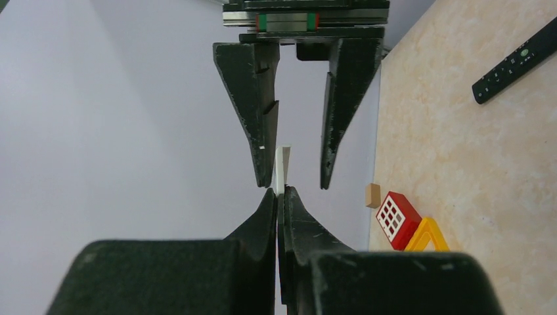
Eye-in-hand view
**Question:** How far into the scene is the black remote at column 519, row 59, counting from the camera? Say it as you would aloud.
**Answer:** Thirty-seven centimetres.

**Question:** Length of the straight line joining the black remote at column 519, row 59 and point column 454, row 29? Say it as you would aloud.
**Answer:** Twenty centimetres.

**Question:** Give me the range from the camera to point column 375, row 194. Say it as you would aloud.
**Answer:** Sixty-four centimetres.

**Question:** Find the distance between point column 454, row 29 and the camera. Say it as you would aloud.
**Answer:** Fifty-three centimetres.

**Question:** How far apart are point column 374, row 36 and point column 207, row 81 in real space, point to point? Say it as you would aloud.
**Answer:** Sixty centimetres.

